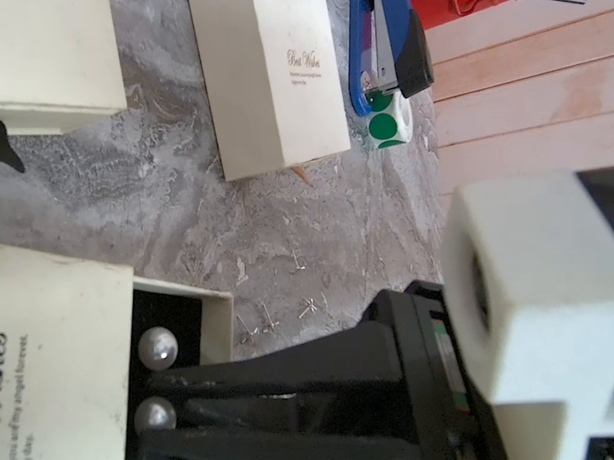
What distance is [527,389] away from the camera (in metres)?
0.094

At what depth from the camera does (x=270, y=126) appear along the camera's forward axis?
22.1 cm

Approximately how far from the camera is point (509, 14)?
0.740m

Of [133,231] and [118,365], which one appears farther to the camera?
[133,231]

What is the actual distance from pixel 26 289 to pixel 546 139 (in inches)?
29.56

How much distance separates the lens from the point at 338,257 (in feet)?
1.171

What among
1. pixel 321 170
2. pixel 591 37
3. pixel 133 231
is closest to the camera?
pixel 133 231

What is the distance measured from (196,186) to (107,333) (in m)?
0.107

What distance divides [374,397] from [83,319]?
0.091m

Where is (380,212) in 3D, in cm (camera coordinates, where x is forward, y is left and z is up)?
(45.2, -6.1, 1.4)

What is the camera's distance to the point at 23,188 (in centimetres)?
13.6

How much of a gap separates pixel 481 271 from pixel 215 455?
0.086 metres

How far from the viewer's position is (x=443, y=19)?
53.9 cm

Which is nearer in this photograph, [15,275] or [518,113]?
[15,275]

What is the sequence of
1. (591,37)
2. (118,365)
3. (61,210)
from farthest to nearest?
(591,37)
(61,210)
(118,365)

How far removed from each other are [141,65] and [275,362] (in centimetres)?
12.8

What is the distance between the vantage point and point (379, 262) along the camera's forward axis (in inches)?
17.09

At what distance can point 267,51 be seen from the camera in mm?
217

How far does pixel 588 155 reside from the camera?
28.13 inches

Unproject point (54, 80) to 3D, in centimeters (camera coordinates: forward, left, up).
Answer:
(11.2, 6.6, 3.7)

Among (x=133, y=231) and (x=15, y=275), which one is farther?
(x=133, y=231)

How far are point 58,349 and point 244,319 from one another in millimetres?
140

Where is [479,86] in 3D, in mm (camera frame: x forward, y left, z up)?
(760, -240, 197)
